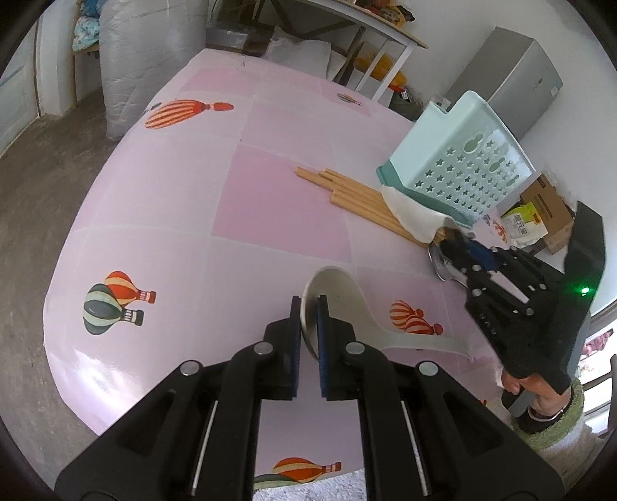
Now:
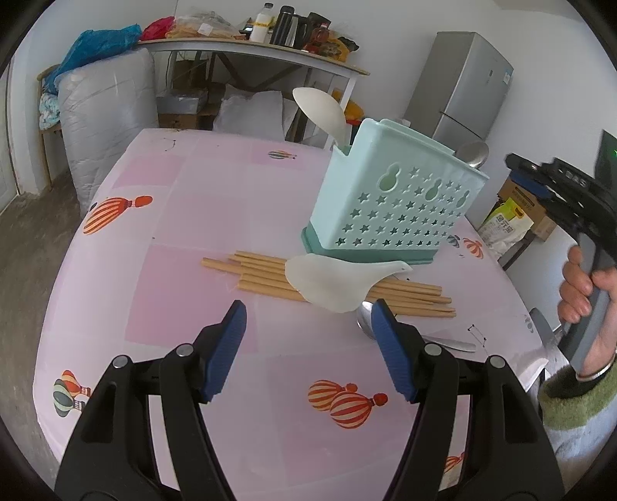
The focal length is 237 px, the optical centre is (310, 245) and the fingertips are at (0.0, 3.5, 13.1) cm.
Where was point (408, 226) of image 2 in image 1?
[469, 189]
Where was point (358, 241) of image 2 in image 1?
[430, 188]
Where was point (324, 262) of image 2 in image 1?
[403, 197]
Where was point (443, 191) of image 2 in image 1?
[502, 168]
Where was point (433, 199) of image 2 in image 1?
[493, 172]
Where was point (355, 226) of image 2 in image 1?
[434, 173]
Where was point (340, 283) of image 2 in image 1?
[417, 218]
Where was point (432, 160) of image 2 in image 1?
[503, 139]
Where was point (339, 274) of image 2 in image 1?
[415, 211]
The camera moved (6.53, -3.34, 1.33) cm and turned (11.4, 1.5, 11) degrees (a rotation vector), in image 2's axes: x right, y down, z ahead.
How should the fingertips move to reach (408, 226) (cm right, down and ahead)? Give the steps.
Match in image 1: (469, 189)
Lens distortion: too large to triangulate
Depth by eye ≈ 22.6 cm
Right of the camera ≈ 10.1 cm
Down from the camera ≈ -1.9 cm
From the fingertips = (right, down, depth) - fingertips = (10.1, -1.9, 22.6) - (0.0, 3.5, 13.1) = (10.1, -5.4, 9.5) cm
Between the fingers? no
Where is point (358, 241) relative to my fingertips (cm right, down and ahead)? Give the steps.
Match in image 1: (430, 188)
Lens distortion: too large to triangulate
Depth by eye ≈ 22.0 cm
Right of the camera = (x - centre x) × depth / focal length = (358 - 310) × 22.0 / 237 = 4.5 cm
Down from the camera = (y - centre y) × depth / focal length = (241 - 245) × 22.0 / 237 = -0.4 cm
From the fingertips = (right, down, depth) - fingertips = (4.5, -0.4, 22.0) - (0.0, 3.5, 13.1) = (4.5, -3.9, 8.9) cm
Between the fingers? no
